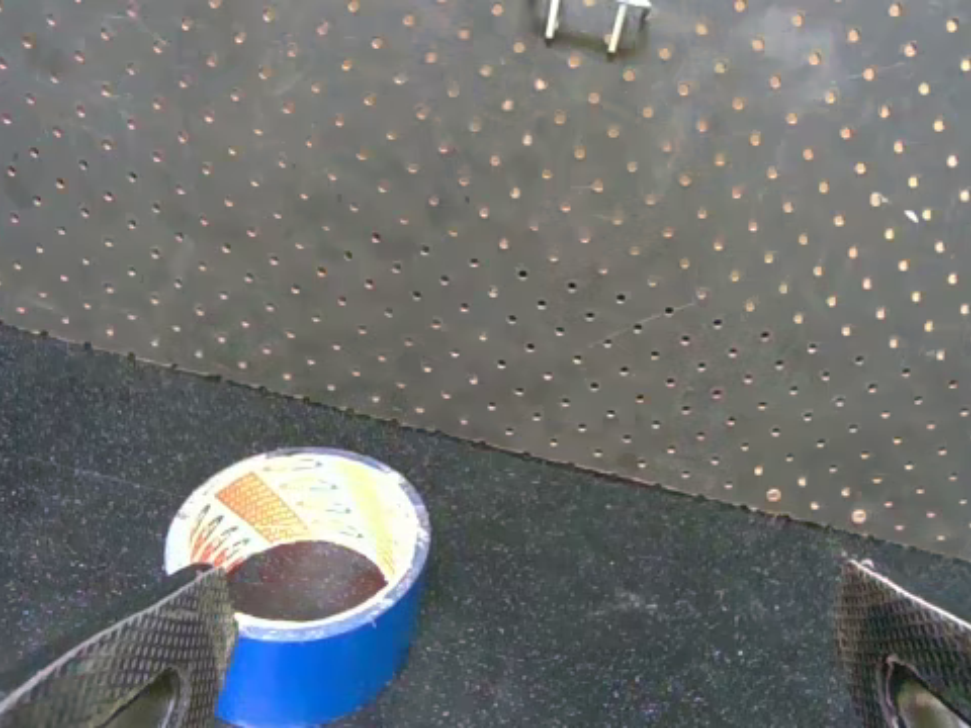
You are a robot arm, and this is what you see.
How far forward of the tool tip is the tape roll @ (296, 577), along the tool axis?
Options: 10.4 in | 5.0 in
5.0 in
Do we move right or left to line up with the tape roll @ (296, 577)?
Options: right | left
left
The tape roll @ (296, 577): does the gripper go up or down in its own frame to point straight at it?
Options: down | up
down
